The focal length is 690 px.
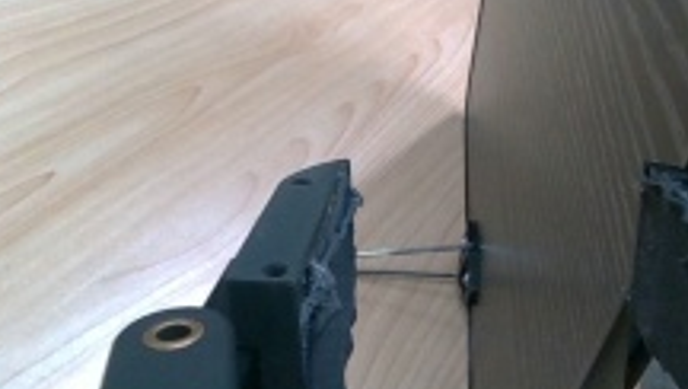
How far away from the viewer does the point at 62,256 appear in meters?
0.306

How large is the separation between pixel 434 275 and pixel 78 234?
17.1 centimetres

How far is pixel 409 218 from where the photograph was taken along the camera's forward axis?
1.259 ft

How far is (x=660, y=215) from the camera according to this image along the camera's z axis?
0.091 meters

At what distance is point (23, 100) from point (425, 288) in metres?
0.218

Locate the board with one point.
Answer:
(597, 65)

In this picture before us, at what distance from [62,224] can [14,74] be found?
0.095 metres

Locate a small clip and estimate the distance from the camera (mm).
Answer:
[469, 263], 341 mm

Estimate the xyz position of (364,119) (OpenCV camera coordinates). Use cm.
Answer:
(1.4, -4.6, 42.5)

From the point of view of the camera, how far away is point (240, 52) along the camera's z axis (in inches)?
16.90

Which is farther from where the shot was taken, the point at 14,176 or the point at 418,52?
the point at 418,52

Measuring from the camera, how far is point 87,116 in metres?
0.361

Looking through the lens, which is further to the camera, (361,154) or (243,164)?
(361,154)

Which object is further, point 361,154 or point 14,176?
point 361,154

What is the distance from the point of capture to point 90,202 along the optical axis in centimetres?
32.8

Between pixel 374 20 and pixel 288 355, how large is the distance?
0.446m

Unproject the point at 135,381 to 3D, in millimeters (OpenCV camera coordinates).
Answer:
(-19, 17, 67)

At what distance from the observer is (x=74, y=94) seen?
0.368m

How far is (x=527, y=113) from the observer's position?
25.1cm
